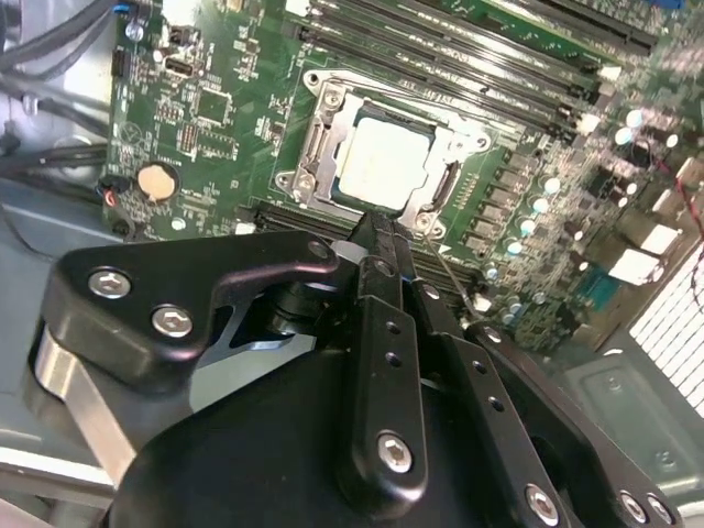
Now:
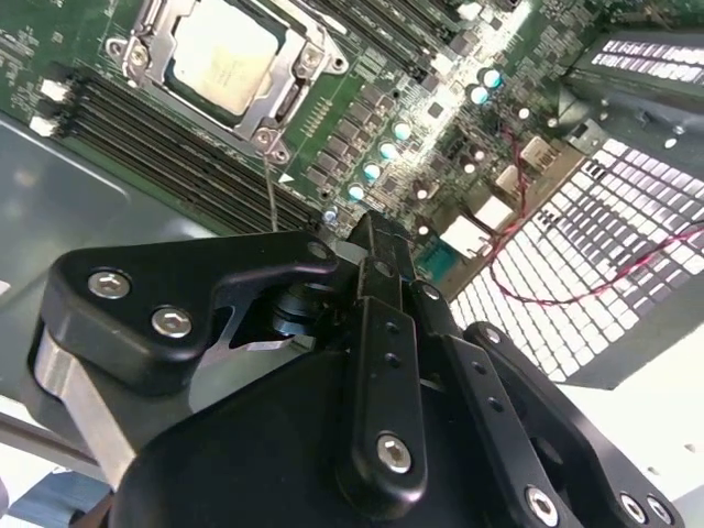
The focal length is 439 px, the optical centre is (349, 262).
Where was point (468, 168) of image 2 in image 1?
[621, 203]
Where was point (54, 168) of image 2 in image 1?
hidden
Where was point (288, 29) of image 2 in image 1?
[436, 127]
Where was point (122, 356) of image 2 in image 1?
on the gripper
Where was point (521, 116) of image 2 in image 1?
[670, 143]
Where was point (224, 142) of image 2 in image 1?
hidden
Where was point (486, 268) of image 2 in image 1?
[666, 292]
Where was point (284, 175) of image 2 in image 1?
[442, 246]
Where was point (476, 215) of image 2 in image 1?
[642, 245]
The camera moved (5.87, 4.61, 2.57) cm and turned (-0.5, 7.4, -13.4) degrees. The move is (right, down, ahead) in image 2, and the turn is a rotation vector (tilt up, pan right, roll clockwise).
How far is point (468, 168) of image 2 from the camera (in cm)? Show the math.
Same point in image 1: (621, 203)
Lens distortion: small
With the camera's turn undone = (621, 203) rotated by (0.5, -7.4, 13.4) degrees = (555, 257)
Parallax in y = 257 − 168 = 89 px
Pixels from centre = 257 − 262 = -5 px
Depth = (focal length × move down − pixels from centre × move ahead) / parallax = (439 × 4.61 − (-5) × 2.57) / 89 = (2023.79 − (-12.85)) / 89 = 2036.64 / 89 = 22.9 cm
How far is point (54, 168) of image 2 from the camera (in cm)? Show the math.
Same point in image 1: hidden, so can't triangulate
Depth ≈ 22.2 cm
